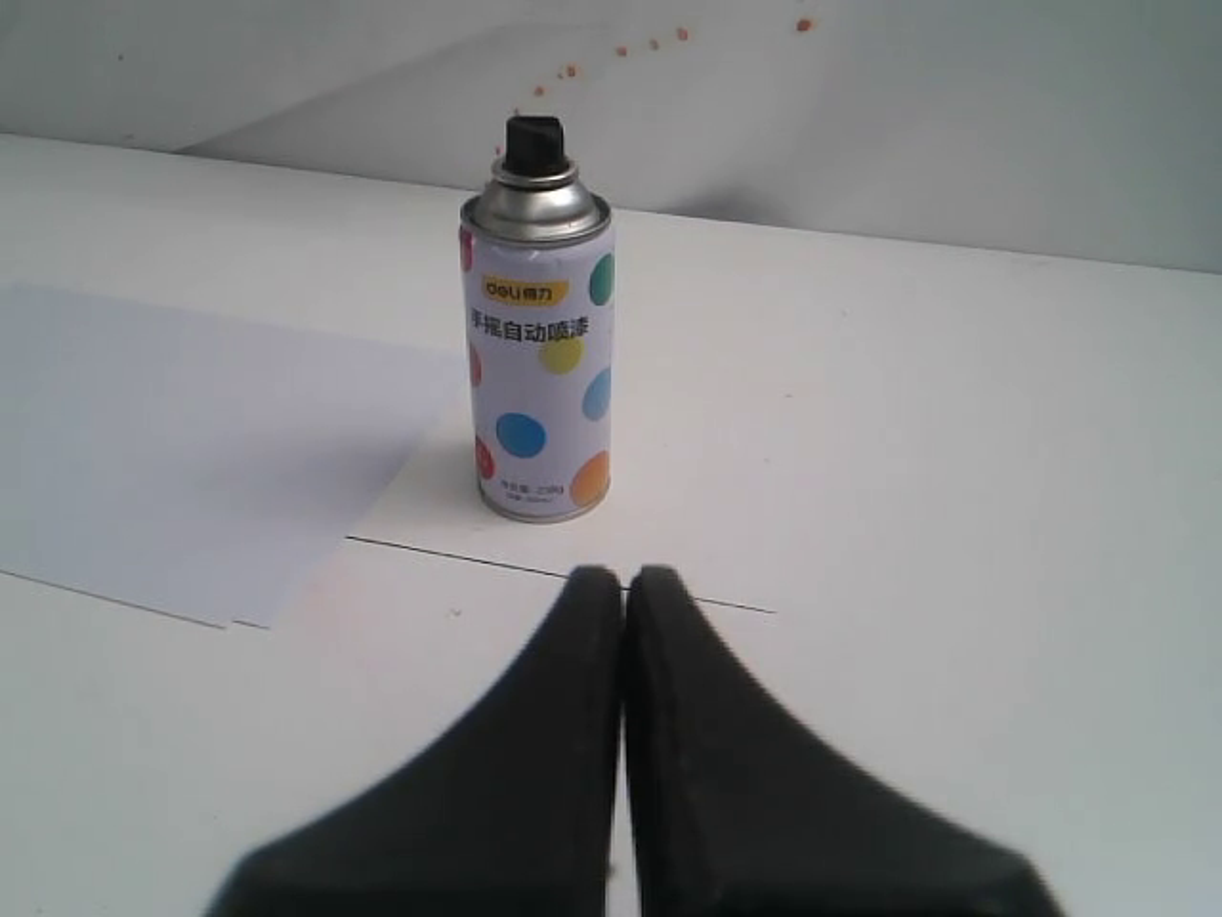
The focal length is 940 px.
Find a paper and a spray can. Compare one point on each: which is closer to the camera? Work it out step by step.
Paper: at (182, 446), depth ~ 45.0 cm
Spray can: at (539, 348), depth ~ 36.3 cm
Compare the depths: 36.3 < 45.0
Closer: spray can
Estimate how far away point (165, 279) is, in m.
0.599
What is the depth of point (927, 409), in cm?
49.2
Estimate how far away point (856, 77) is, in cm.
62.1
